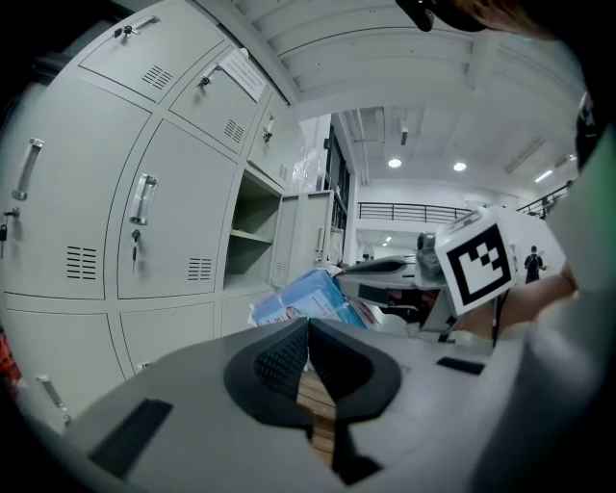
If you stretched a string from the packet at (306, 300) straight to point (319, 219), how long would it be (centimeters)?
42.3 cm
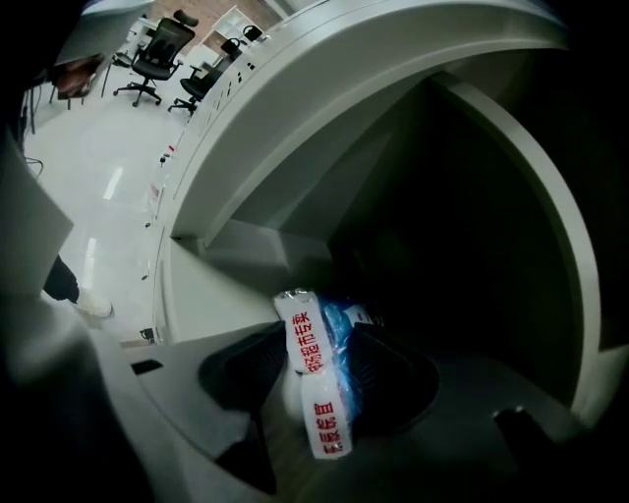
If you stretched a string from point (415, 136) straight to the package at (312, 365), how long would it be (centimeters)?
22.5 cm
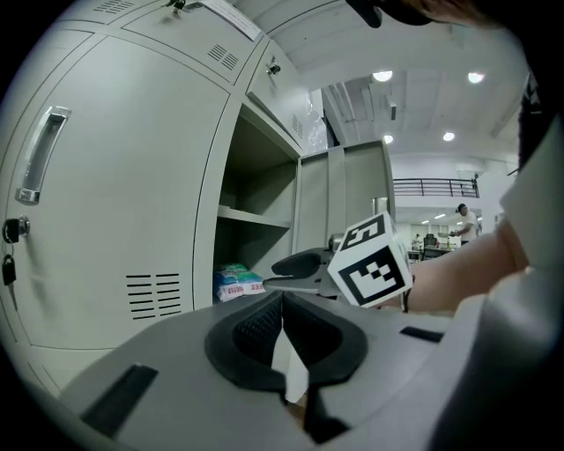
If you stretched a string from point (369, 223) straight to the pack at (237, 282), how long would it be (centimeters)?
30.3 cm
